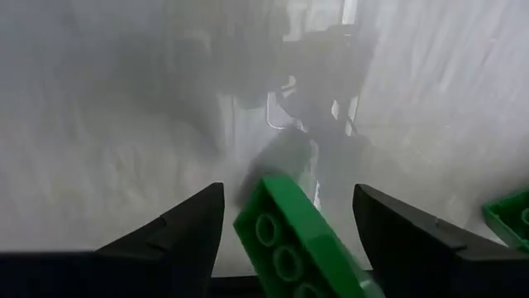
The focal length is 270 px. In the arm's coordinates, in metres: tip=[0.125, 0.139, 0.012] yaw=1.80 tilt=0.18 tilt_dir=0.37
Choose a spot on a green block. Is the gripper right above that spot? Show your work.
Green block: pixel (506, 212)
Where the gripper would land: (286, 171)
Error right in the image ~ 0.123 m
Error up in the image ~ -0.032 m
Image right, in the arm's axes = (cos(yaw), sin(yaw)) = (cos(1.80), sin(1.80)) = (-0.227, 0.974)
Image up, in the arm's axes = (-sin(yaw), cos(yaw)) = (-0.974, -0.227)
Move = error right * image right + error up * image up = 0.123 * (-0.227, 0.974) + (-0.032) * (-0.974, -0.227) = (0.003, 0.127) m
Target = tip + move = (0.125, 0.139) + (0.003, 0.127) = (0.128, 0.266) m
Length of the move = sqrt(0.003**2 + 0.127**2) = 0.127 m
Lined up (within 0.02 m)? 0.127 >= 0.02, so no
